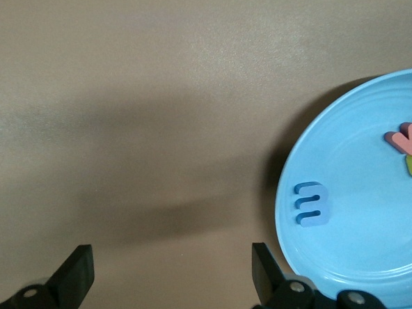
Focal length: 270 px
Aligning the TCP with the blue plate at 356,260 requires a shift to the right.
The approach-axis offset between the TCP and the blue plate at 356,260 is 0.062 metres.
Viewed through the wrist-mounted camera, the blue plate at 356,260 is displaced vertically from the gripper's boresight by 0.045 metres down.
